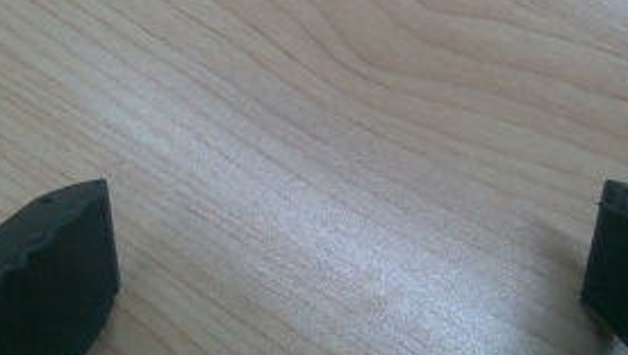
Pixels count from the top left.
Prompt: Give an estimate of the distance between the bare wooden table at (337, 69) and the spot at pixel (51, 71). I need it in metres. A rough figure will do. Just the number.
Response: 0.07

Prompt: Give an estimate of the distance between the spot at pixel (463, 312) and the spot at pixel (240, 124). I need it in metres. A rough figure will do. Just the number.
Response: 0.06

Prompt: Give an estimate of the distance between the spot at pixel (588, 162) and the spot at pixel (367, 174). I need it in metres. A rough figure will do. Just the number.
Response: 0.05

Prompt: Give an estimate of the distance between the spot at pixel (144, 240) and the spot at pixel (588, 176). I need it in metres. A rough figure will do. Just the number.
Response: 0.10

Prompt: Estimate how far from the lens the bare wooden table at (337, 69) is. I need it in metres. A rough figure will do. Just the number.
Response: 0.12

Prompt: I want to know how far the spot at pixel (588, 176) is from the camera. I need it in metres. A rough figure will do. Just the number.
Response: 0.11

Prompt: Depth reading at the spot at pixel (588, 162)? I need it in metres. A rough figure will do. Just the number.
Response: 0.11

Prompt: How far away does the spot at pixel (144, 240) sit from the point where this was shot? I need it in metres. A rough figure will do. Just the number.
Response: 0.10

